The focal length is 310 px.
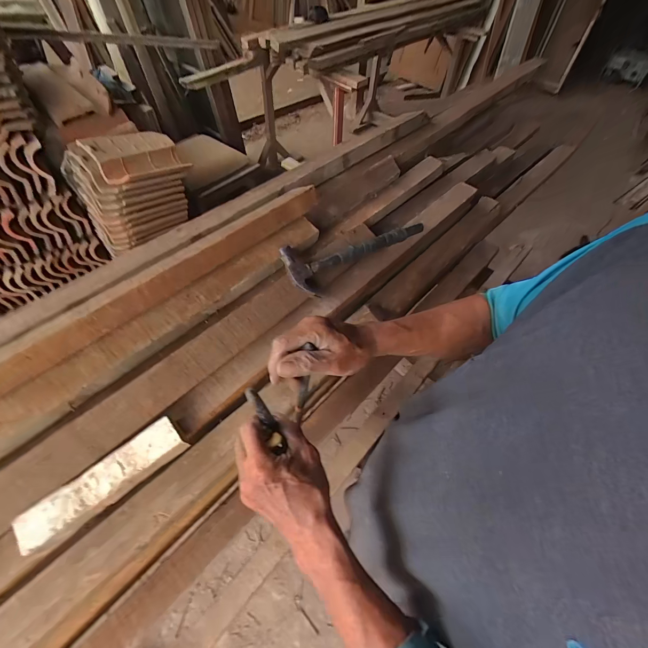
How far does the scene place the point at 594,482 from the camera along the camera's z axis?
0.150 metres

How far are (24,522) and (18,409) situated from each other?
13.8 cm

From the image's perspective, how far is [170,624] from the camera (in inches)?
16.52

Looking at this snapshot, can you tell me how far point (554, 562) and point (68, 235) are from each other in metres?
1.771

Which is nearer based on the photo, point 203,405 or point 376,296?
point 203,405

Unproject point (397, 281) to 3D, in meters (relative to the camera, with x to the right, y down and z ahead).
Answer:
(0.174, -0.101, 0.720)

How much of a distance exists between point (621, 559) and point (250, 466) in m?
0.273

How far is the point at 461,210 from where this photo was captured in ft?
2.847

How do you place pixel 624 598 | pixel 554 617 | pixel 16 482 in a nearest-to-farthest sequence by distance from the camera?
pixel 624 598, pixel 554 617, pixel 16 482

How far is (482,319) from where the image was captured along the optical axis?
1.375 ft

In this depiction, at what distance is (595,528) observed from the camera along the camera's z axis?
14.7 centimetres

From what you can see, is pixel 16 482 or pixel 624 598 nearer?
pixel 624 598

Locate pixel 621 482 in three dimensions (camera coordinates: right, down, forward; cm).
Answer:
(13.8, 7.3, 14.2)

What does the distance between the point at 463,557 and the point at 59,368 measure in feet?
1.739

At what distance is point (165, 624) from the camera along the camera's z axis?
1.374 ft

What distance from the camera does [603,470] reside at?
14.9cm

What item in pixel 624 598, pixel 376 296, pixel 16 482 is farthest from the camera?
pixel 376 296

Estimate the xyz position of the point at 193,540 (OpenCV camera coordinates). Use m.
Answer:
(-0.199, 0.330, 0.466)

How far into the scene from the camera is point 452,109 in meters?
1.131

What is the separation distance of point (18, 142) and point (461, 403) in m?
1.538

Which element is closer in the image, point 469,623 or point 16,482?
point 469,623

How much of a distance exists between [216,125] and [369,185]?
6.398ft

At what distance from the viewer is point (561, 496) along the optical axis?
163 mm
